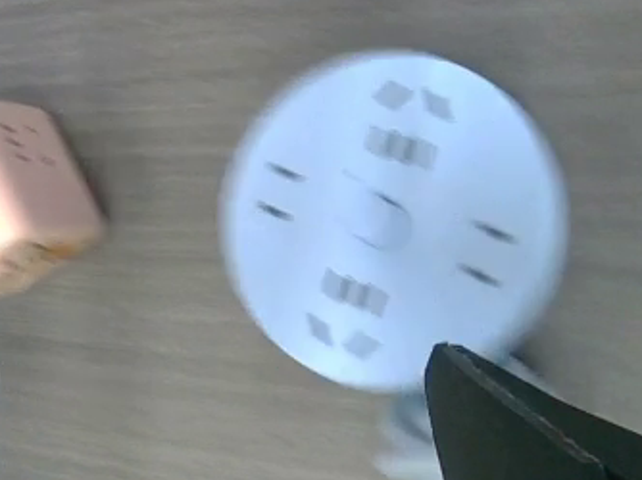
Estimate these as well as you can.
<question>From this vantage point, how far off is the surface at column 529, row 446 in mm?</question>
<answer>106 mm</answer>
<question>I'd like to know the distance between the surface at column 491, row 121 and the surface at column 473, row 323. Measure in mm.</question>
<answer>57 mm</answer>
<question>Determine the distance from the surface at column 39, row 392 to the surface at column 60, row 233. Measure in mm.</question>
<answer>87 mm</answer>
